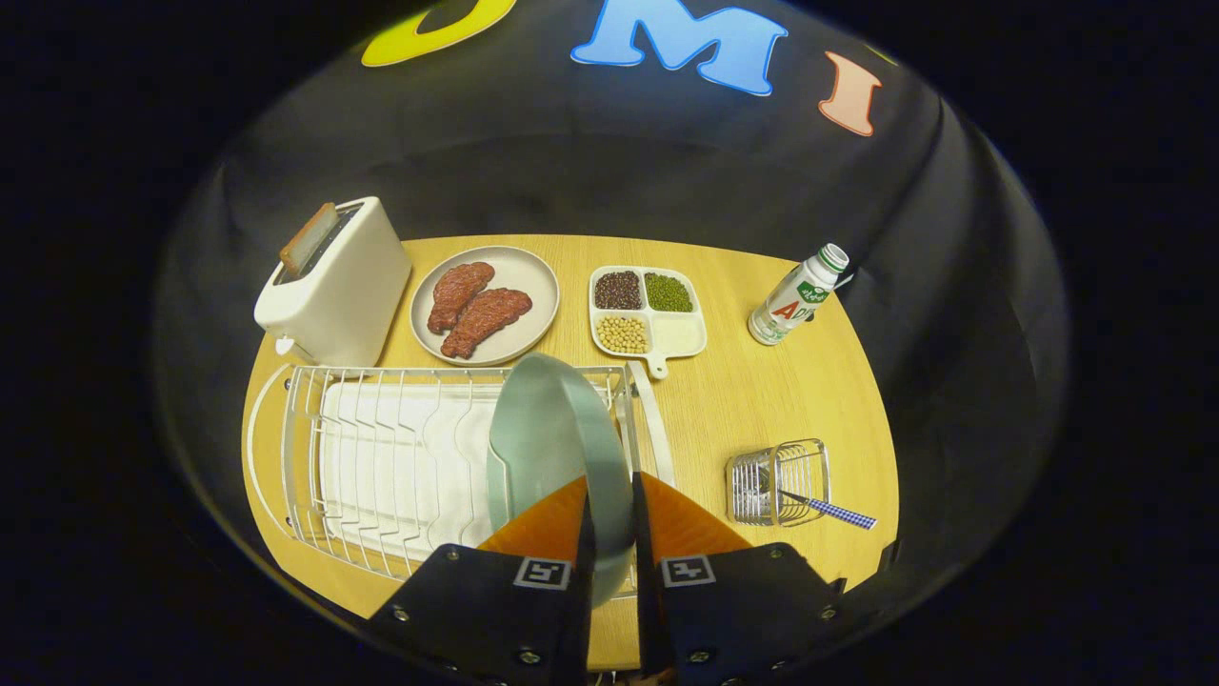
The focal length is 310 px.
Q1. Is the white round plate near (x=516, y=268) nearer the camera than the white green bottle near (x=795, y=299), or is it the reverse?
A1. the white green bottle

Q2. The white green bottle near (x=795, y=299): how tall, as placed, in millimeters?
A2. about 194 mm

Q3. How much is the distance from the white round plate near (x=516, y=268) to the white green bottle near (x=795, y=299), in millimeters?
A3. about 384 mm

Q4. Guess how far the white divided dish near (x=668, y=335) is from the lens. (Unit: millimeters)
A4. about 401 mm

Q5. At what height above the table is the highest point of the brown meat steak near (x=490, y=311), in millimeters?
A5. about 19 mm

